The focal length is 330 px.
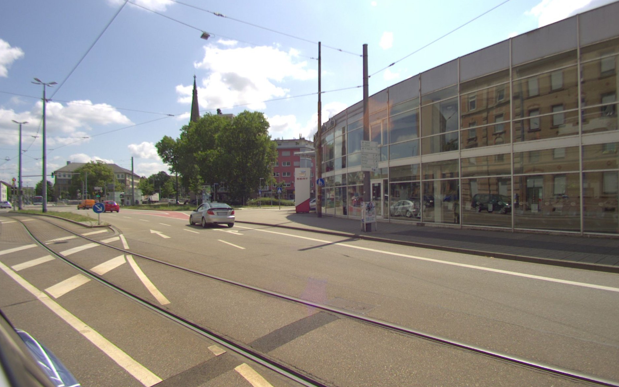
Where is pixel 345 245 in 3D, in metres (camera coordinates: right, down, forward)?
(1.17, 1.65, 10.70)

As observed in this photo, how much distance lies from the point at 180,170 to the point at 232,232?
58.5 meters

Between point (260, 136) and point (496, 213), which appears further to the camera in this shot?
point (260, 136)

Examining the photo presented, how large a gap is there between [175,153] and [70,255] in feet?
225

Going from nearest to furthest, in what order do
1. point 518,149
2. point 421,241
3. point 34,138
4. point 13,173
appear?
point 421,241, point 518,149, point 34,138, point 13,173

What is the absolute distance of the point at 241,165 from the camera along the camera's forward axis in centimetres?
6390

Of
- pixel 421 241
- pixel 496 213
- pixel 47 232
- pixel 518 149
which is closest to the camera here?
pixel 421 241

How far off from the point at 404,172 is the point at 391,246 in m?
8.69

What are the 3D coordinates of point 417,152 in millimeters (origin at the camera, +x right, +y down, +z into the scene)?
(5217, -1898, 15839)

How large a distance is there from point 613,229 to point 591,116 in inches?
157

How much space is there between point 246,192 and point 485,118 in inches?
1798

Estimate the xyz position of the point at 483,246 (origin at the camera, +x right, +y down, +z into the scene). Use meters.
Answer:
(5.10, 1.50, 9.63)

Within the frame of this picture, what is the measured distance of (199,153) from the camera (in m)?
63.7

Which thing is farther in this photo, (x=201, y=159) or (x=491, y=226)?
(x=201, y=159)

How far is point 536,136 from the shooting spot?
12799 mm

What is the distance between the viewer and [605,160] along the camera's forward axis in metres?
11.1

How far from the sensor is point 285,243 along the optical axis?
11358 millimetres

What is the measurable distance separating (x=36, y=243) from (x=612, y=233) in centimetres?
1866

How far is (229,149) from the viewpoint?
64.3 metres

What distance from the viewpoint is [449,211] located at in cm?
1888

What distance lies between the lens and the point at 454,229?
45.6 ft

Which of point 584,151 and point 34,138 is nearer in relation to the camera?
point 584,151

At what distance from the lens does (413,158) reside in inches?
631
